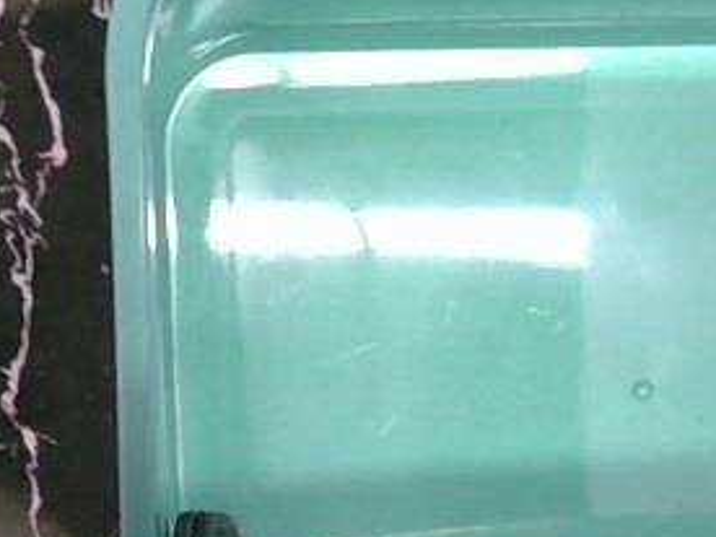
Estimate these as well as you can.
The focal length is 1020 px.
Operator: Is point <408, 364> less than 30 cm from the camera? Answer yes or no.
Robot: yes
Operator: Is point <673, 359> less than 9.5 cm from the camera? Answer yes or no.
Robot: no
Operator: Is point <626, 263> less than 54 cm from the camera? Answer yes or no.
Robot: yes
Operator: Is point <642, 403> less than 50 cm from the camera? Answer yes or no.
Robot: yes
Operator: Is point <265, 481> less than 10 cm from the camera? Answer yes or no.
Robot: no
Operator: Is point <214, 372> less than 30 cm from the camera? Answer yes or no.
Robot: yes
